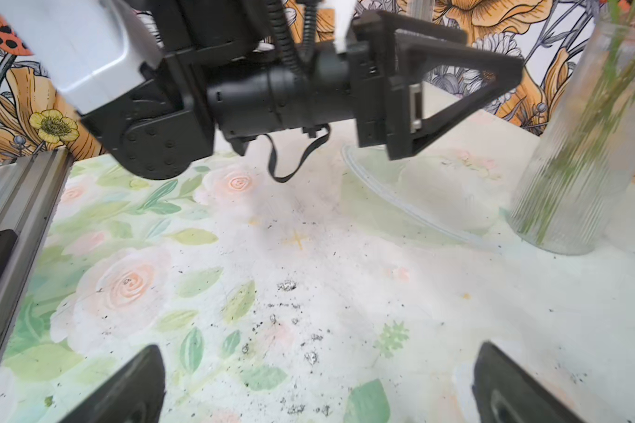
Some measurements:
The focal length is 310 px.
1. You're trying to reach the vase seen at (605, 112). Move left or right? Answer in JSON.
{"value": "right"}
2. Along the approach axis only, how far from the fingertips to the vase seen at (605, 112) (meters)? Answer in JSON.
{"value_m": 0.194}
